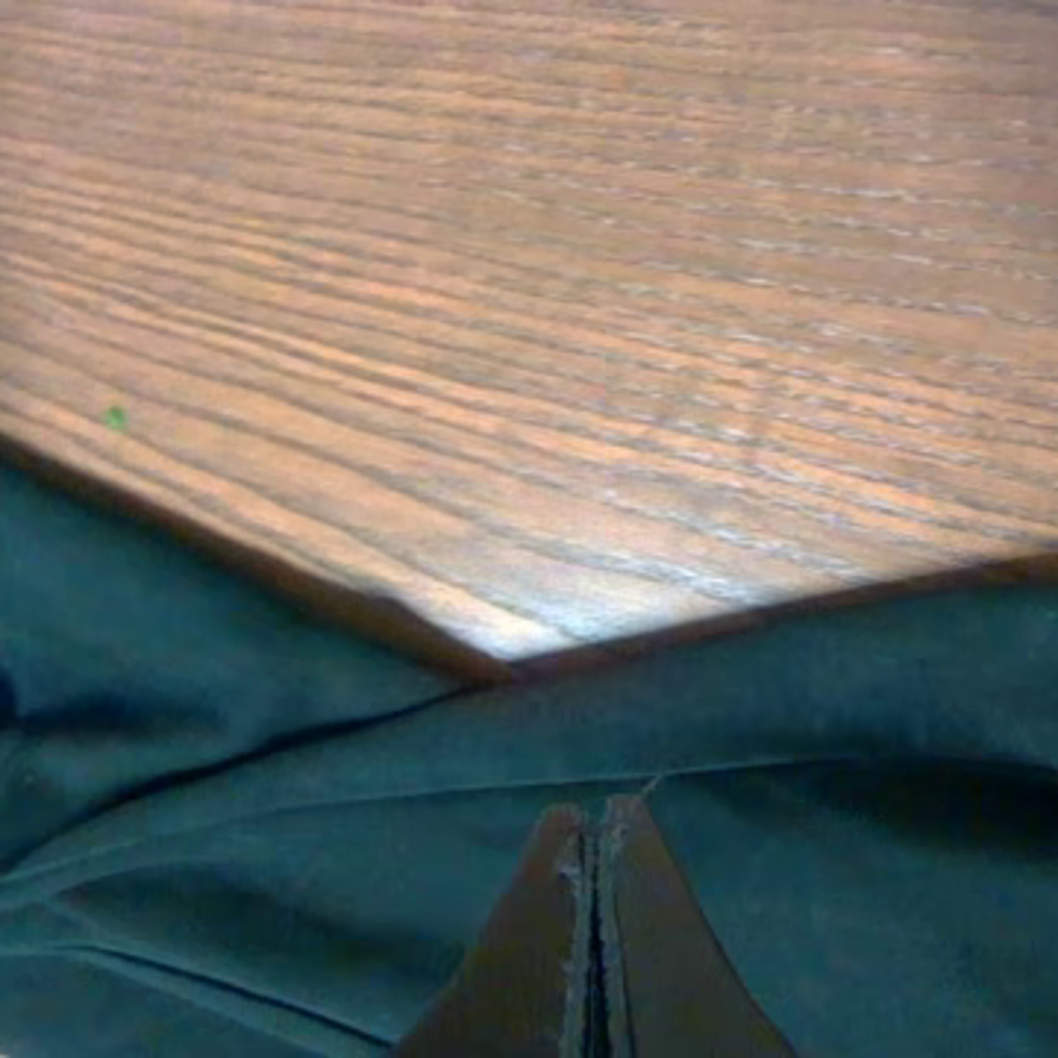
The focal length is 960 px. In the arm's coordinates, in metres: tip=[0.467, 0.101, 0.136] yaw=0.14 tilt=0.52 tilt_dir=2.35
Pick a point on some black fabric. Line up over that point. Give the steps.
Black fabric: pixel (166, 809)
Going straight down, the gripper lands at: (789, 664)
Error right in the picture ≈ -0.177 m
Error up in the picture ≈ -0.052 m
Picture right, in the arm's axes = (cos(yaw), sin(yaw)) = (cos(0.14), sin(0.14)) = (0.990, 0.140)
Picture up, in the arm's axes = (-sin(yaw), cos(yaw)) = (-0.140, 0.990)
Move = error right × picture right + error up × picture up = -0.177 × (0.990, 0.140) + (-0.052) × (-0.140, 0.990) = (-0.168, -0.076) m
New position = tip + move = (0.467, 0.101) + (-0.168, -0.076) = (0.299, 0.025) m
Length of the move = √((-0.168)² + (-0.076)²) = 0.184 m
Already lined up (within 0.02 m)? 0.184 ≥ 0.02, so no
